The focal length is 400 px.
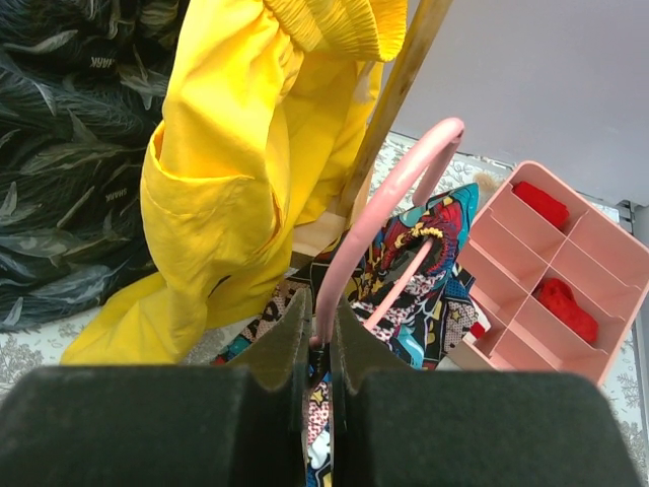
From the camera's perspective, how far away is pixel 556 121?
0.60 m

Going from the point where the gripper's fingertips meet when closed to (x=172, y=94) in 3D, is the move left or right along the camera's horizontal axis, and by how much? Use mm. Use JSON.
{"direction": "left", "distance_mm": 55}

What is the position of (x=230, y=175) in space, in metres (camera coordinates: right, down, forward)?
(-0.045, -0.035, 0.191)

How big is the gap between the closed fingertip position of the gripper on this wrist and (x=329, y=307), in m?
0.03

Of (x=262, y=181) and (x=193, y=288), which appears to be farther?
(x=193, y=288)

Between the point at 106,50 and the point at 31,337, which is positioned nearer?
the point at 106,50

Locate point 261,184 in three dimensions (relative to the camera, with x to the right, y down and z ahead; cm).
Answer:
(-3.4, -3.4, 21.2)

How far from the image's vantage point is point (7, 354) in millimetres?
443

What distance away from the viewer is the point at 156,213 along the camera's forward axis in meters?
0.19

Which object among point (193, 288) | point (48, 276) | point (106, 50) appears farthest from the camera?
point (48, 276)

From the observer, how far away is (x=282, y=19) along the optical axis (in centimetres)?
17.7

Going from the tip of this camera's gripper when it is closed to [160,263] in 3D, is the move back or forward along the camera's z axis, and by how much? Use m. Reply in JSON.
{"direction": "forward", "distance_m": 0.064}

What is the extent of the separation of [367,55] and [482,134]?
0.46m

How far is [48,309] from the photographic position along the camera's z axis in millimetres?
445

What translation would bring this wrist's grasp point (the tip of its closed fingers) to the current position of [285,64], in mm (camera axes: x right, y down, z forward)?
(-19, -114, 56)

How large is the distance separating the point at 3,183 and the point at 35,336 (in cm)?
23.9

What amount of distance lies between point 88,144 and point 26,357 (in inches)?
11.05

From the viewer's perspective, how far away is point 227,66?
0.16m

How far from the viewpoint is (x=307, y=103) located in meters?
0.40

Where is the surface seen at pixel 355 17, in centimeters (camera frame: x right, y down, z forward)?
(1.8, -13.7, 23.5)

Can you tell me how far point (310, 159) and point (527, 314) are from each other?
34.3cm

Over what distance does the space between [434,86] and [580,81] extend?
19.5 centimetres

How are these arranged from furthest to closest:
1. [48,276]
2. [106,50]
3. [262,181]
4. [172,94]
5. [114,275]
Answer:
1. [114,275]
2. [48,276]
3. [106,50]
4. [262,181]
5. [172,94]

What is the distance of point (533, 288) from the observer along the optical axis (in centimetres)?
52.0

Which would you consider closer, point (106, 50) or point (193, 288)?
point (193, 288)

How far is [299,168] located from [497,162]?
433 mm

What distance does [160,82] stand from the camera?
1.306ft
